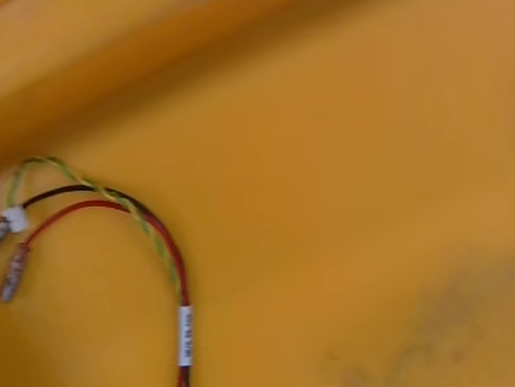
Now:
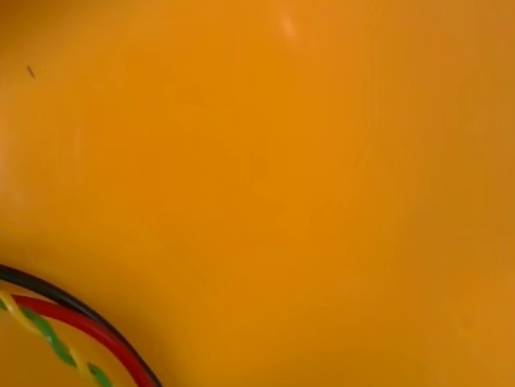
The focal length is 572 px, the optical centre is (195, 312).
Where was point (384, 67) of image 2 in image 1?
[281, 139]
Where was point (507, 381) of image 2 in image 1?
[324, 272]
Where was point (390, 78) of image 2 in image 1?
[282, 143]
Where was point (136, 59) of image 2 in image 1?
[191, 124]
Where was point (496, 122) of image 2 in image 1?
[321, 164]
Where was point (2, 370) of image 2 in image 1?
[115, 240]
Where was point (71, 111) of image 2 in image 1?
[164, 139]
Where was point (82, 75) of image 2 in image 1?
[170, 127]
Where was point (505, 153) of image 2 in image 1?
[324, 177]
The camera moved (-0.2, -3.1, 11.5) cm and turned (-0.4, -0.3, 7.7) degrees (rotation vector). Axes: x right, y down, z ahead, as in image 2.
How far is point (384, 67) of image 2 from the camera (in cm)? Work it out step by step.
In image 1: (281, 139)
Lens distortion: small
With the camera's turn undone = (281, 139) rotated by (0.4, 0.3, -7.7) degrees = (260, 124)
Parallax in x = 260 - 384 = -124 px
Pixels from centre = 260 - 195 = 65 px
Depth = (focal length * move right - pixels from centre * move ahead) / parallax = (572 * (-0.2) - 65 * 11.5) / (-124) = (-114.4 - 747.5) / (-124) = -861.9 / (-124) = 7.0 cm
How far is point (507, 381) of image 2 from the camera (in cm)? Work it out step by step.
In image 1: (324, 272)
Lens distortion: small
With the camera's turn undone = (324, 272) rotated by (0.4, 0.3, -7.7) degrees = (320, 251)
Parallax in x = 320 - 507 = -187 px
Pixels from centre = 320 - 195 = 125 px
Depth = (focal length * move right - pixels from centre * move ahead) / parallax = (572 * (-0.2) - 125 * 11.5) / (-187) = (-114.4 - 1437.5) / (-187) = -1551.9 / (-187) = 8.3 cm
